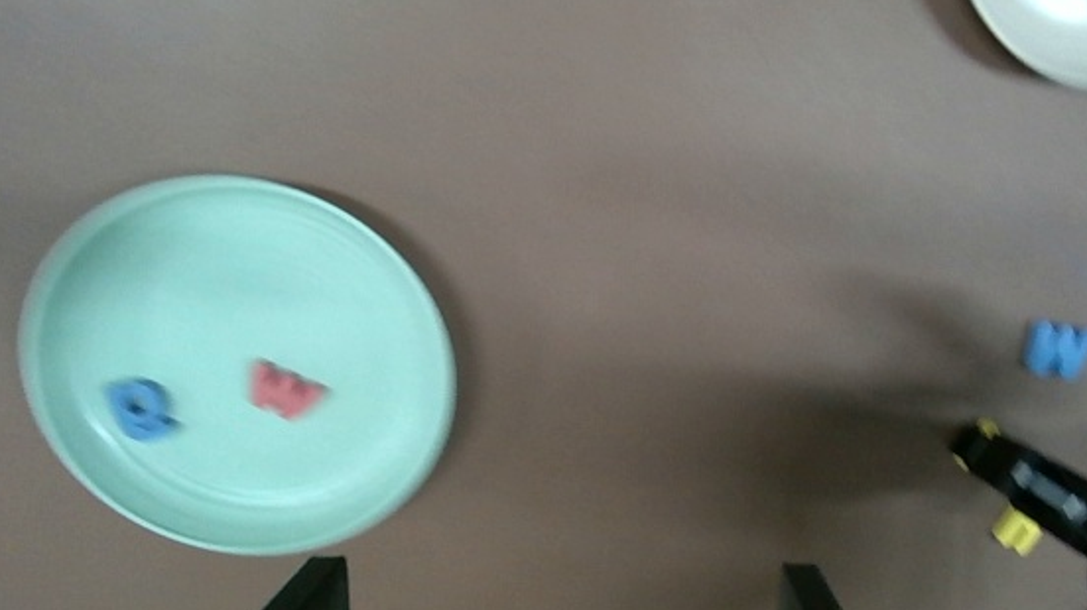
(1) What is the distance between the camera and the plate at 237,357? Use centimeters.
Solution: 39.4cm
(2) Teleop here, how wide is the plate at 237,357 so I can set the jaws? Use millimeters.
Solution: 204mm
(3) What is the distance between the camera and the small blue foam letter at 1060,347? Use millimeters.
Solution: 457mm
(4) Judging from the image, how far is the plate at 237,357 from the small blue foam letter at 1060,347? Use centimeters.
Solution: 46.9cm
